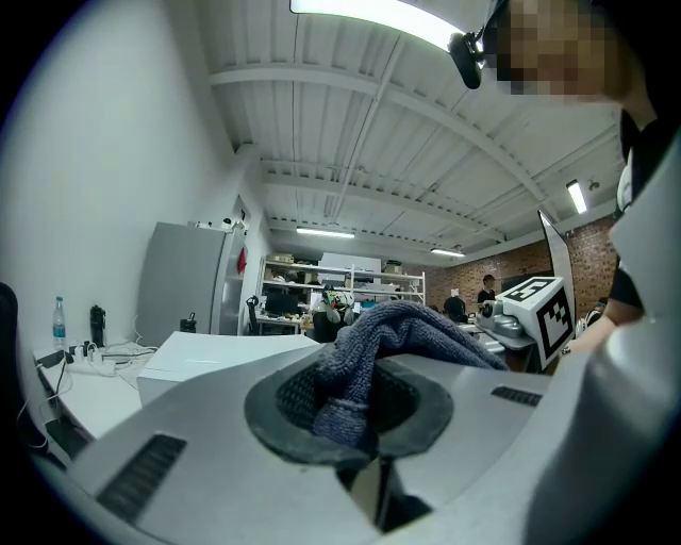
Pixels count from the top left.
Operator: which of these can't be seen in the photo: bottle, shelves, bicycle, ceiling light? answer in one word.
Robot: bicycle
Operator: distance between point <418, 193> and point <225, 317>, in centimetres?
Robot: 296
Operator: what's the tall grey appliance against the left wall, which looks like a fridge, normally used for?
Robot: it's normally used for keeping food and drinks cold.
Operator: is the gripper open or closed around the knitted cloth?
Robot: hard to tell from here
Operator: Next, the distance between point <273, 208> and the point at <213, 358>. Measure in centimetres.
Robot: 344
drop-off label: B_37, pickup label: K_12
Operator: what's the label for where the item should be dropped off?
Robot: the item should be dropped off at B_37.
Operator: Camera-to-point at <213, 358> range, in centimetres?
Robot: 27
